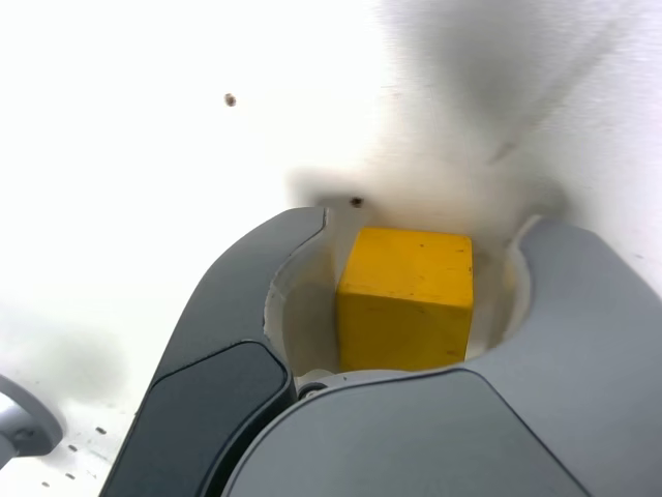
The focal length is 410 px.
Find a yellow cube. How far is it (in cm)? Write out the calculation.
Pixel: (405, 289)
Edge pixels: (337, 299), (472, 299)
Size in the image = 472 - 337 = 135 px
True size ≈ 3.9 cm
Distance = focal length · true size / size in the image = 410 · 3.9 / 135 = 11.8 cm
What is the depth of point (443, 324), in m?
0.117
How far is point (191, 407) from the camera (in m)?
0.065
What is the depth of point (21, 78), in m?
0.161
